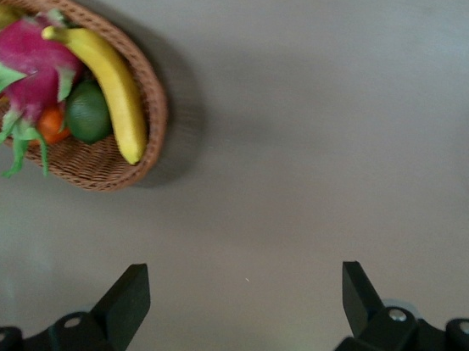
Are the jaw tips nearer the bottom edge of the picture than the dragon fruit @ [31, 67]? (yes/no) Yes.
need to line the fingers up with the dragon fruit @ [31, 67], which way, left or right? Left!
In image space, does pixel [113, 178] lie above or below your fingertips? In the shot, pixel [113, 178] is above the fingertips.
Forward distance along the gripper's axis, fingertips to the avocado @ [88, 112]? The avocado @ [88, 112] is 28.8cm ahead.
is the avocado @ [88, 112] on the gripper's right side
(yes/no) no
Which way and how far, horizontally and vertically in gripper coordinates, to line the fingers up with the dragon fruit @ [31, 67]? It's 27.6cm to the left and 13.2cm up.
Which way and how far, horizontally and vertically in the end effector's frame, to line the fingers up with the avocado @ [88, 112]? It's 22.7cm to the left and 7.6cm up.
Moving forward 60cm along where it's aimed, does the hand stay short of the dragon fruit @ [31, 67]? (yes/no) no
